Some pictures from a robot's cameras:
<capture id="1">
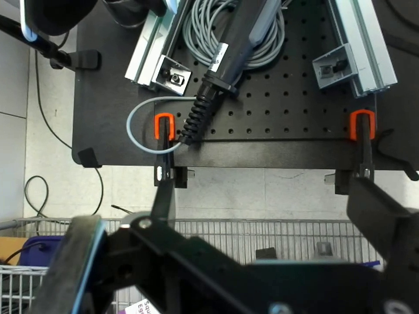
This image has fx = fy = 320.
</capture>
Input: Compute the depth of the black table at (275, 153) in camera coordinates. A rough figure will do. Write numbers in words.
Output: Forty-five centimetres
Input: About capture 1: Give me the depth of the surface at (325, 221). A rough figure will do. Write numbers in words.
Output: One hundred thirteen centimetres
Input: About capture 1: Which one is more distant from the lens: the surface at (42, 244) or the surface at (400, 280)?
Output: The surface at (42, 244)
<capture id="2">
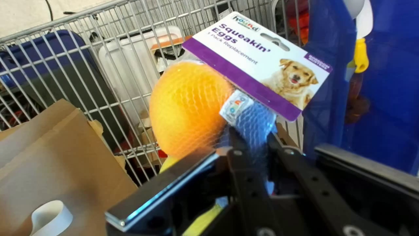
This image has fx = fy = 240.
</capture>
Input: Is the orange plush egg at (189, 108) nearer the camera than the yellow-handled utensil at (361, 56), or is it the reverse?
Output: The orange plush egg
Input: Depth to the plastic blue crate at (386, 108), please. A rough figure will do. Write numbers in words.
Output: Thirty-seven centimetres
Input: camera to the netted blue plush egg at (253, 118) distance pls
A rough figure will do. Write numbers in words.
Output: Fifteen centimetres
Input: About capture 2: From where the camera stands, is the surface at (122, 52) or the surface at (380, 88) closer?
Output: The surface at (380, 88)
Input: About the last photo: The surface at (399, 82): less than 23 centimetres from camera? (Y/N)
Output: N
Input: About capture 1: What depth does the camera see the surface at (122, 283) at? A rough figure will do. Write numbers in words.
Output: Eleven centimetres
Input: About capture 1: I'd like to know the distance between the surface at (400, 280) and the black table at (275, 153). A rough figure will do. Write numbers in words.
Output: Thirty-eight centimetres
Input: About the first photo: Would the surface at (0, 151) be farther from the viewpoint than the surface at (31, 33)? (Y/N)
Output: Y
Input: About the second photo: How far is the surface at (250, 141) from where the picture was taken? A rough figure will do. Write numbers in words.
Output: Fifteen centimetres
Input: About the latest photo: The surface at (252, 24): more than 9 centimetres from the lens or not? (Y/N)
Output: Y
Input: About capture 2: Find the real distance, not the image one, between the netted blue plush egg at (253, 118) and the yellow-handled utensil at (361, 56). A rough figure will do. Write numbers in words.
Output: Thirty-one centimetres
